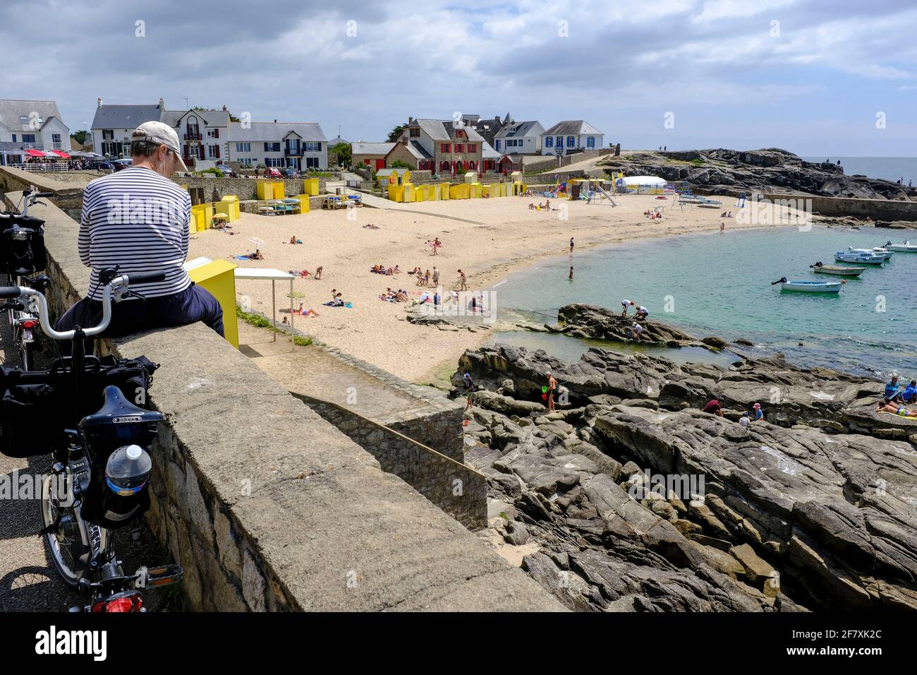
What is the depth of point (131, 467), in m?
2.627
